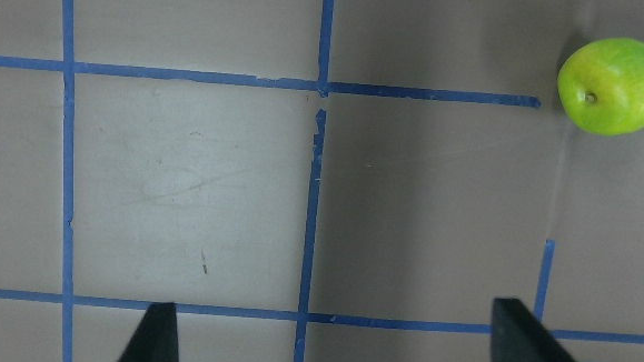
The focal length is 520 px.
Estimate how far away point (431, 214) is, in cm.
50.8
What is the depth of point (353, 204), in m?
0.51
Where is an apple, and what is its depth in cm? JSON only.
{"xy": [601, 79], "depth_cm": 42.1}
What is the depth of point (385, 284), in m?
0.52
